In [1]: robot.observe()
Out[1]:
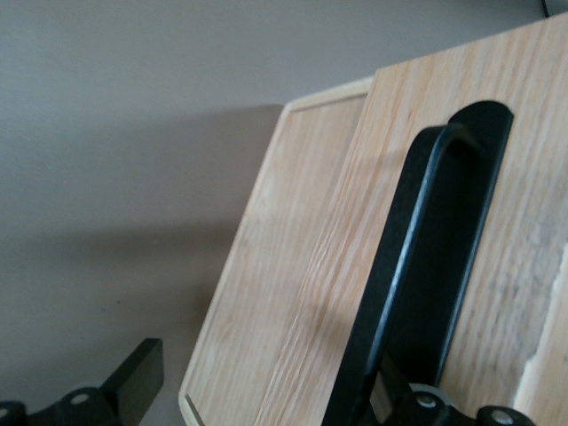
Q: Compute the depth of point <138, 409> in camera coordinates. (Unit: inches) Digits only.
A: 4.8
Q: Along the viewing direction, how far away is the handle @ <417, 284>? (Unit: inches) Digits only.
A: 5.6
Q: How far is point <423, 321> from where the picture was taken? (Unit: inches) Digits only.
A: 5.5
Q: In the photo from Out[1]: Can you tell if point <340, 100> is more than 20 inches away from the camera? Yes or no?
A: no
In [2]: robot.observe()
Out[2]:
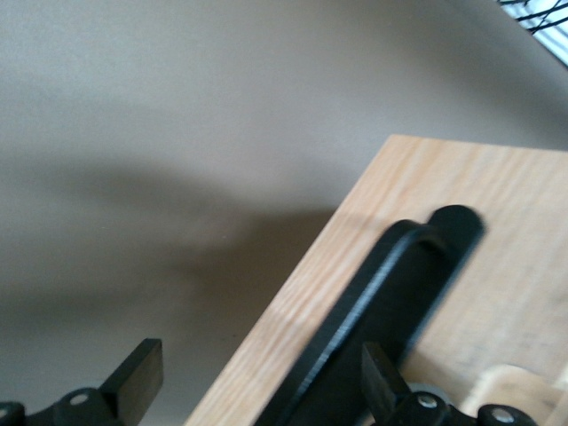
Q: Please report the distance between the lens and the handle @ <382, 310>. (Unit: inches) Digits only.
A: 6.2
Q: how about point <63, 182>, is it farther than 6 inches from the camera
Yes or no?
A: yes
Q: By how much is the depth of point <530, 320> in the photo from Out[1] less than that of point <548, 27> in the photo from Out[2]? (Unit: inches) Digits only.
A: 16.4
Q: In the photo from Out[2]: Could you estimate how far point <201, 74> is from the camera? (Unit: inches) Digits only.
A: 12.4
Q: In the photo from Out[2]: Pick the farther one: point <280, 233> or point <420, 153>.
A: point <280, 233>
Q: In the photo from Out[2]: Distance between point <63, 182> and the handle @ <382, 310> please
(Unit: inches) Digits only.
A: 10.7
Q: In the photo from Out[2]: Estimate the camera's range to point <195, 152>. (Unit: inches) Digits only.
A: 13.0
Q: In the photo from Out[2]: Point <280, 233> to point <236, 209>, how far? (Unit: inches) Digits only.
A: 2.6
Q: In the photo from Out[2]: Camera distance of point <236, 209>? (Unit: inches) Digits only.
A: 14.5
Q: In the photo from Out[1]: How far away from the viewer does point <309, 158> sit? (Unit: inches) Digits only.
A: 12.1
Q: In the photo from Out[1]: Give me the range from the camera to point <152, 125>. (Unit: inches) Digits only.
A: 11.8
